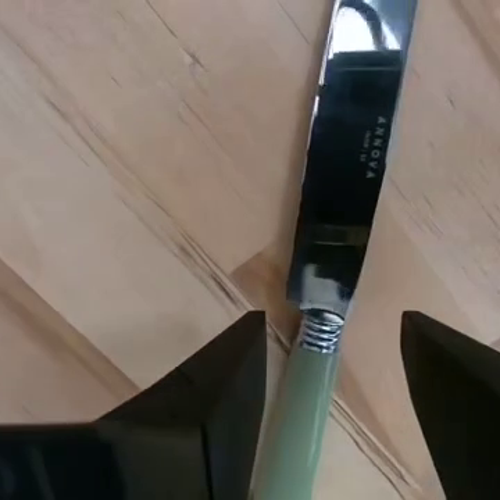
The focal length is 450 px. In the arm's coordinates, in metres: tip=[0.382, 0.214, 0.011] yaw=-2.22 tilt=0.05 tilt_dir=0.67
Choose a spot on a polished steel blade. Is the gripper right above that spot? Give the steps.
Polished steel blade: pixel (334, 238)
Where the gripper would land: (339, 307)
Offset right in the picture ≈ -0.003 m
Offset up in the picture ≈ 0.019 m
Picture right, in the arm's axes = (cos(yaw), sin(yaw)) = (cos(-2.22), sin(-2.22)) = (-0.605, -0.797)
Picture up, in the arm's axes = (-sin(yaw), cos(yaw)) = (0.797, -0.605)
Move = offset right × picture right + offset up × picture up = -0.003 × (-0.605, -0.797) + 0.019 × (0.797, -0.605) = (0.017, -0.009) m
New position = tip + move = (0.382, 0.214) + (0.017, -0.009) = (0.399, 0.205) m
Distance to move = √(0.017² + (-0.009)²) = 0.019 m
Lined up (within 0.02 m)? 0.019 < 0.02, so yes
